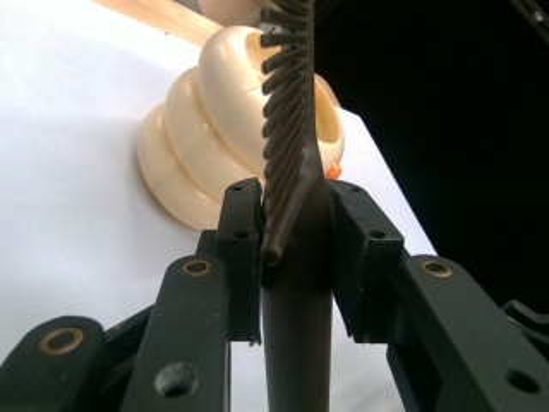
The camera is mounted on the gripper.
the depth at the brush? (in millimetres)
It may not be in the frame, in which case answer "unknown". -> ~88 mm.
